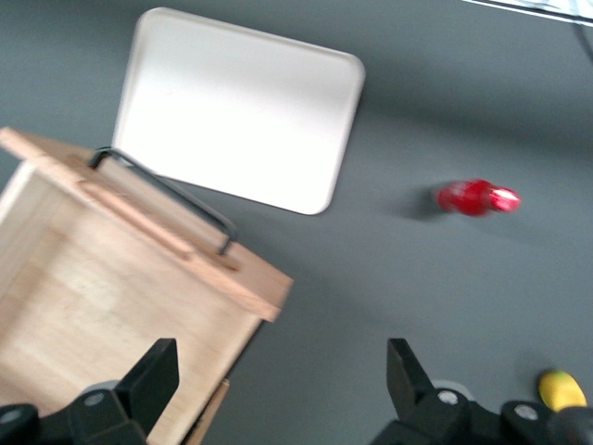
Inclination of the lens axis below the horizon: 84°
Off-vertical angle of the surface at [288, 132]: 90°
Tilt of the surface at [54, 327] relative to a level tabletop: 3°
